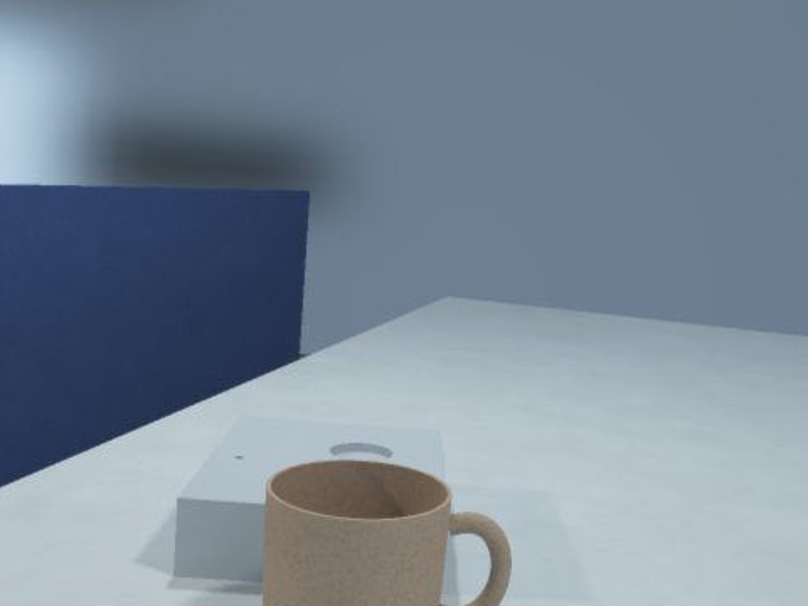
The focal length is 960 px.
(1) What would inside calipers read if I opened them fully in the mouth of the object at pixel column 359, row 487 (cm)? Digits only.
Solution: 8.1
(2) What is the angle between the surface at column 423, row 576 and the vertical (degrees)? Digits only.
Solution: 2
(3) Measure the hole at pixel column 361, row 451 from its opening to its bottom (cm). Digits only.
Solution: 0.6
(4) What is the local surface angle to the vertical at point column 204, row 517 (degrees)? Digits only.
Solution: 0
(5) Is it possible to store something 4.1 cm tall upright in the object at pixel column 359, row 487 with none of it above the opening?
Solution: Yes
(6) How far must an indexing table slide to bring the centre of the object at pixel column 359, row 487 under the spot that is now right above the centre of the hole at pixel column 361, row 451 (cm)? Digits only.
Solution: 17.3
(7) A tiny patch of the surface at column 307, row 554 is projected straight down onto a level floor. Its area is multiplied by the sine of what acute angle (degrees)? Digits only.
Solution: 1
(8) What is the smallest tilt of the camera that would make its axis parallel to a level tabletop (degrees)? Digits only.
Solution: 8
